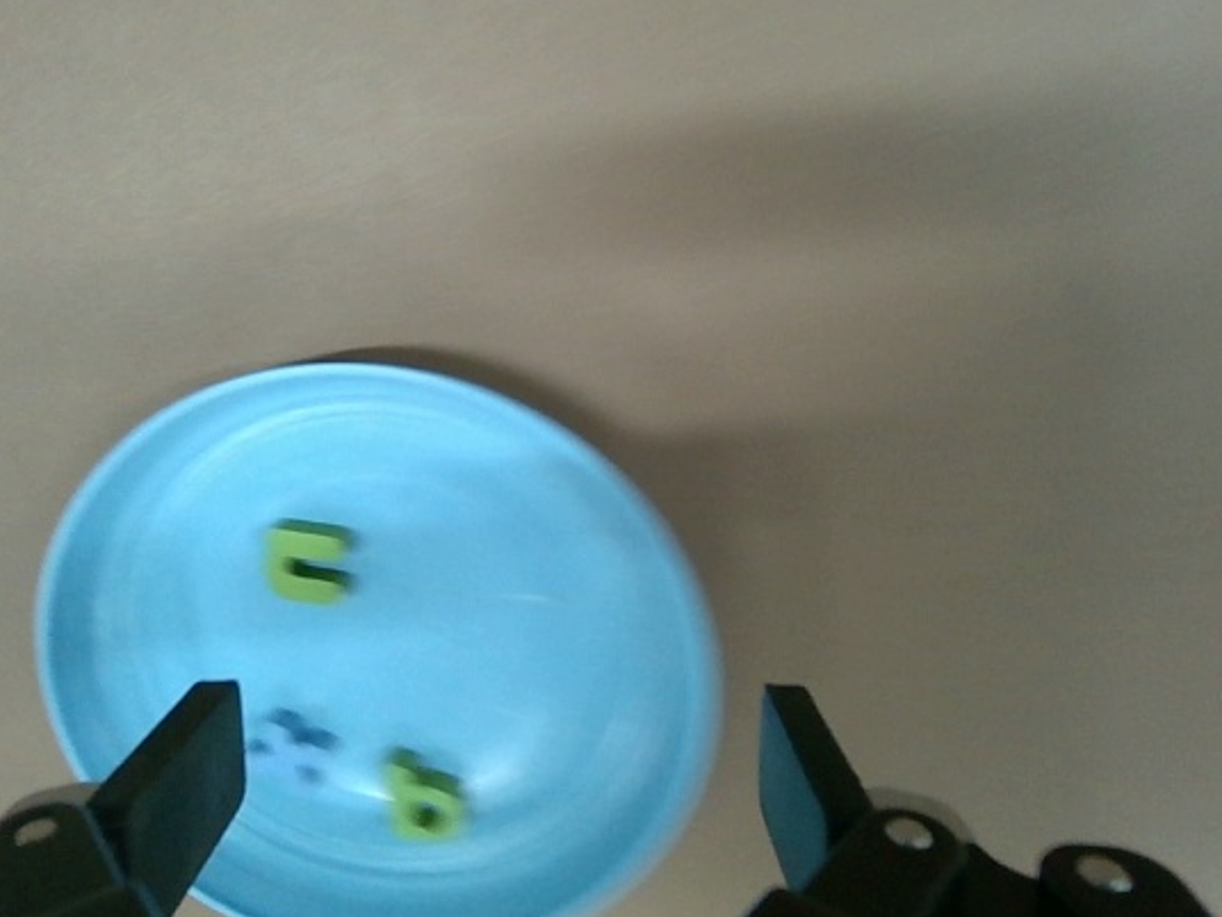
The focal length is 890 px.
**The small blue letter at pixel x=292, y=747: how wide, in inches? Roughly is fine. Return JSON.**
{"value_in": 1}

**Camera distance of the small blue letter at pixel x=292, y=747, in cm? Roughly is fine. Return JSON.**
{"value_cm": 29}

